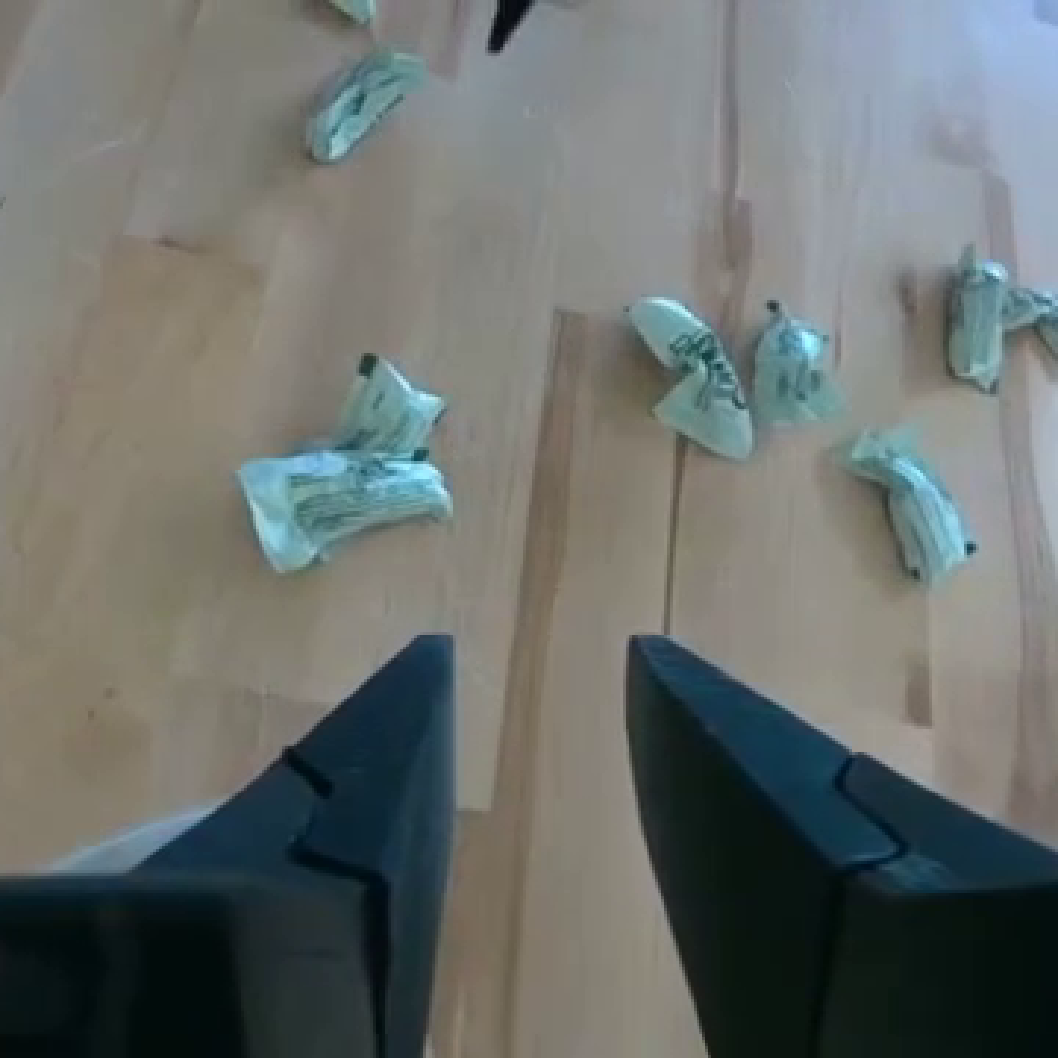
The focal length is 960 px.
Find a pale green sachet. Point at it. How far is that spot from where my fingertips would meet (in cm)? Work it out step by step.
Where the fingertips would meet: pixel (562, 687), depth ≈ 10.9 cm
Pale green sachet: pixel (883, 459), depth ≈ 30.3 cm
Ahead = object depth − fingertip depth = 30.3 − 10.9 = 19.4 cm
Right of the fingertips ≈ 12.1 cm
Down from the fingertips ≈ -3.9 cm
Total distance = √(ahead² + right² + down²) = √(19.4² + 12.1² + (-3.9)²) = 23.2 cm
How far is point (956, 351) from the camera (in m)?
0.329
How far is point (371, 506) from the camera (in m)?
0.252
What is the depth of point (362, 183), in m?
0.301
